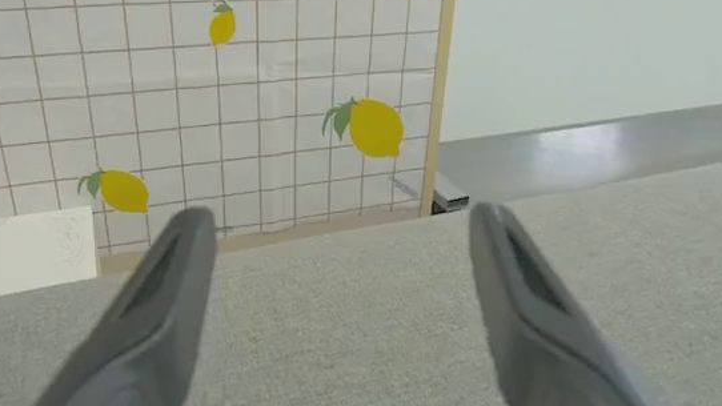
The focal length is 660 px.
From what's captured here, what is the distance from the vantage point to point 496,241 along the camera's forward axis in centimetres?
10.1

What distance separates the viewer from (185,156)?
781 millimetres

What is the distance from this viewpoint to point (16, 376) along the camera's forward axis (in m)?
0.238

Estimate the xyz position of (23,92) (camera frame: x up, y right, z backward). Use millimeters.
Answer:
(120, -363, -670)

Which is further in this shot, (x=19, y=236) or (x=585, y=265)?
(x=19, y=236)

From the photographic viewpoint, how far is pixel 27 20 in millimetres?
639

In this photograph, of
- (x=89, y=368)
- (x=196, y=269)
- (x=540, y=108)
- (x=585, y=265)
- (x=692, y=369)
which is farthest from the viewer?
(x=540, y=108)

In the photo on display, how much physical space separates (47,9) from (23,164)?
17.8 centimetres

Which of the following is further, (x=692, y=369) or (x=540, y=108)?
(x=540, y=108)

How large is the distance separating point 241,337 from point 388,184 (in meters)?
0.668

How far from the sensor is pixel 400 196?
0.940 meters

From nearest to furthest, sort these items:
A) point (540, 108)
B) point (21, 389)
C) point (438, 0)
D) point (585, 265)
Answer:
point (21, 389) → point (585, 265) → point (438, 0) → point (540, 108)

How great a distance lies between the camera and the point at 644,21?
121.3 cm

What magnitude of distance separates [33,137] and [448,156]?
2.412 feet

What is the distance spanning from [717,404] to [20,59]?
67.5cm

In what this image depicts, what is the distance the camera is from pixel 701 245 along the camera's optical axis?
1.144 feet

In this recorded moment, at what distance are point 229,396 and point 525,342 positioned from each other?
17.0 centimetres

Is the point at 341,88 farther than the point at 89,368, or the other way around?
the point at 341,88

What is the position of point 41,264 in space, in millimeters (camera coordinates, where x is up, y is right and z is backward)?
(-64, -335, -662)

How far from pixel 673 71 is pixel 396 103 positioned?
2.382 feet

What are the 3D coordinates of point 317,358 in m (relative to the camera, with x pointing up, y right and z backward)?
(-0.060, -0.017, -0.254)

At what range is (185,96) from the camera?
745mm

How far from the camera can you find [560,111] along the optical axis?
123.0 cm
